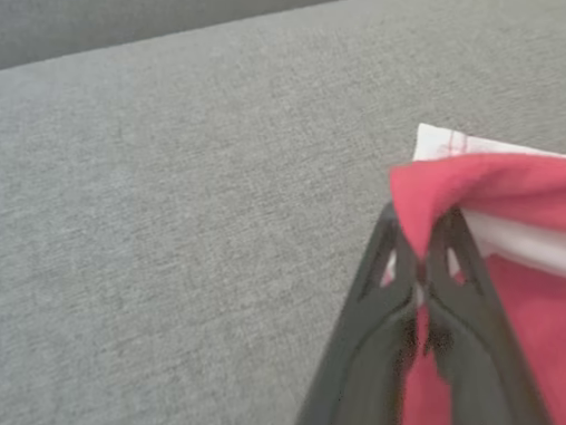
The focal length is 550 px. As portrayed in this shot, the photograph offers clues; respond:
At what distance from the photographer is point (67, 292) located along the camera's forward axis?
168 millimetres

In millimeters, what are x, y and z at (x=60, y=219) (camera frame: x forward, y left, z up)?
(181, 64, -1)

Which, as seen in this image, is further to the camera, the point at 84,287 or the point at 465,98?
the point at 465,98

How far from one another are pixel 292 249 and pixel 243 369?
1.41 inches

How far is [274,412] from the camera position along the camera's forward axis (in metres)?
0.14

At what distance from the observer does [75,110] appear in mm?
205

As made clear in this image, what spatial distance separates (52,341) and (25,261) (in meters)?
0.03

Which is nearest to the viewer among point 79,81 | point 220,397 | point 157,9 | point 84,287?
point 220,397

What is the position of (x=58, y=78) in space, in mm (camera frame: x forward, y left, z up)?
(214, 78, 48)

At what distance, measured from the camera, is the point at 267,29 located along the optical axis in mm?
219

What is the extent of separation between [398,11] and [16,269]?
0.528 feet

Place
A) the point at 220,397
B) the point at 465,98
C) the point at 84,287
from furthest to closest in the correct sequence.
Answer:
1. the point at 465,98
2. the point at 84,287
3. the point at 220,397

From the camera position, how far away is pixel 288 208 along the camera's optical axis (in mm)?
174

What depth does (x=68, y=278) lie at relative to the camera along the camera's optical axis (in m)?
0.17

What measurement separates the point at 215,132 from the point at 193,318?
6.5cm

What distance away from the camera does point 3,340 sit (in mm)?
164

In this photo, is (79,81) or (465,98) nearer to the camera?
(465,98)

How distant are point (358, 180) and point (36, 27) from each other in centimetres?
21.1

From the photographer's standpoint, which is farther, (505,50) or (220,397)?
(505,50)

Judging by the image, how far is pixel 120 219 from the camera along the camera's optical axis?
0.588 feet

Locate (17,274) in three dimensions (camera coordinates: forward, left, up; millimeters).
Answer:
(174, 72, -17)

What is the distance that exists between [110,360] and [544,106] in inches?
6.28

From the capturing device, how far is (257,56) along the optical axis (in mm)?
211
